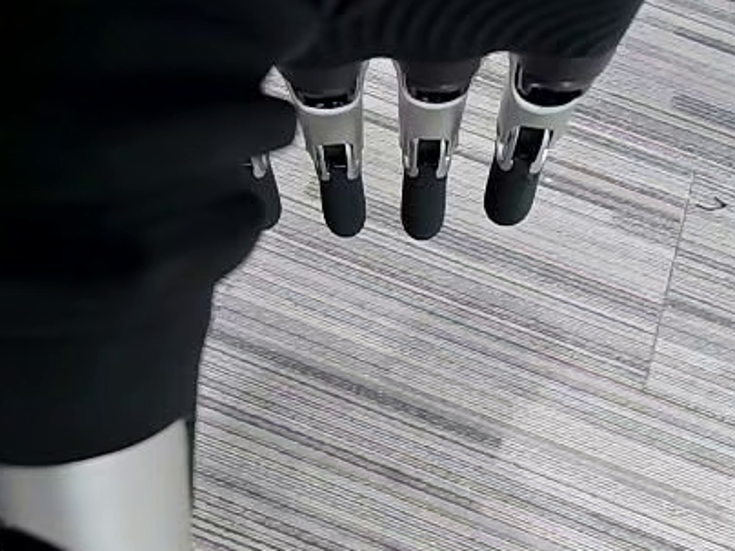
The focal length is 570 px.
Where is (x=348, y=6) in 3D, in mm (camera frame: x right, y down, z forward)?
(-2, -30, 70)

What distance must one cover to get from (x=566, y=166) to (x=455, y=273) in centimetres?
19.8

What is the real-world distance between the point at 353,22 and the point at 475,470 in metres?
0.510

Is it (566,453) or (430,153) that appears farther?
(566,453)

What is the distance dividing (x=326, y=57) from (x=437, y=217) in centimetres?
11.0

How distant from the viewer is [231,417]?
545 millimetres

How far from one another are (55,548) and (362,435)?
0.495 meters

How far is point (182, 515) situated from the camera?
7.1 cm

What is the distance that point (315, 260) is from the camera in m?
0.621

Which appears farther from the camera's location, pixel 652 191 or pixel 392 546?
pixel 652 191

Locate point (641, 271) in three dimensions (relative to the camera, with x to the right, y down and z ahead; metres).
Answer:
(0.302, -0.003, 0.635)

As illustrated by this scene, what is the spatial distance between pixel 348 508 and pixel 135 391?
0.492 m

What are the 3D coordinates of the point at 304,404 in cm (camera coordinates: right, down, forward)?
(-6.2, 12.7, 55.1)

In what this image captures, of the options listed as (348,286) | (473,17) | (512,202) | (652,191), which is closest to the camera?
(473,17)

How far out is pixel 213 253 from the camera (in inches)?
2.40

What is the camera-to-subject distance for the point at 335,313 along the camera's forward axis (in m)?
0.595

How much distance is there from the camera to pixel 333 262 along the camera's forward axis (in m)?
0.621

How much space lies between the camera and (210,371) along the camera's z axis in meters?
0.564

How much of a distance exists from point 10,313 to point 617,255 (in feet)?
2.195

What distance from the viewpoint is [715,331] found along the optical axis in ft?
1.991

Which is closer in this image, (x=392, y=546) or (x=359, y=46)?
(x=359, y=46)

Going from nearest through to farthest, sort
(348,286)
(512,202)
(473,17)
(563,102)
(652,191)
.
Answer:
(473,17) < (563,102) < (512,202) < (348,286) < (652,191)

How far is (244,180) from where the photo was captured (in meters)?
0.066
